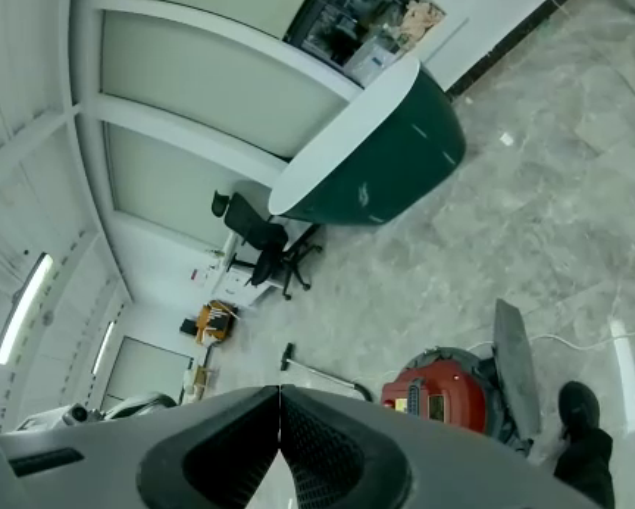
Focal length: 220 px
At which pixel can you see the vacuum cleaner, and how far away, in metres?
Answer:
(x=437, y=397), 0.4 m
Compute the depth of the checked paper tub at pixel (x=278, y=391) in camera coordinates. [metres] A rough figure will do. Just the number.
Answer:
No checked paper tub in this image.
How far from pixel (x=122, y=265) is pixel (x=172, y=289)? [metres] A rough figure will do. Just the number.
Answer:
1.1
